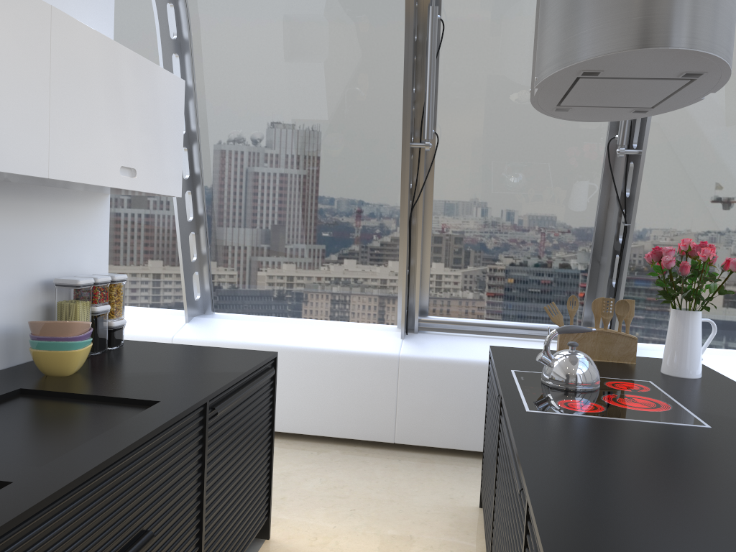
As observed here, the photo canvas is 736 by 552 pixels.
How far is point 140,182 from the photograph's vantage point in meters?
2.49

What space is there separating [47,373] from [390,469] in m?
2.19

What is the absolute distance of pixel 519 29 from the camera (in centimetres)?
381

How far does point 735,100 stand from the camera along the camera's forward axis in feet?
12.3

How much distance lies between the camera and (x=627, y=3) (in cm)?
175

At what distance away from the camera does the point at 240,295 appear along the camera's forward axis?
4710mm

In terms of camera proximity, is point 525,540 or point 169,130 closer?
point 525,540

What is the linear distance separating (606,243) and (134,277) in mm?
3365

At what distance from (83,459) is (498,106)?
3265mm

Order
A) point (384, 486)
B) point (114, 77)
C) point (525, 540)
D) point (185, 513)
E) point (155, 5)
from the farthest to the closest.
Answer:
point (155, 5) > point (384, 486) > point (114, 77) > point (185, 513) > point (525, 540)

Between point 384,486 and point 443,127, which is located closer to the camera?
point 384,486

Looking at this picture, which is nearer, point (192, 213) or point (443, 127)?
point (443, 127)

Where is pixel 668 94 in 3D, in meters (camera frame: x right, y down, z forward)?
(1.05, -0.63, 2.23)

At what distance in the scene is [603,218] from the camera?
161 inches

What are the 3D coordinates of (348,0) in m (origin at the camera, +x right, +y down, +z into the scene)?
(-0.12, -1.68, 3.88)

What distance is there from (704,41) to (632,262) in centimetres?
264

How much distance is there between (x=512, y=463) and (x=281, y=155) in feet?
9.79

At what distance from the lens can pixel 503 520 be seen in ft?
6.45

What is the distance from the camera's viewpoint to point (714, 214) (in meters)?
3.99

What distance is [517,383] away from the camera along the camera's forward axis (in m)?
2.44

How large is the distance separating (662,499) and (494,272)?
2997 millimetres

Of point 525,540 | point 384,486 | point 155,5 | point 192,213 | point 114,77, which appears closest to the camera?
point 525,540

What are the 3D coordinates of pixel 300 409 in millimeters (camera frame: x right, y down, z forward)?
(-443, 878, 4198)
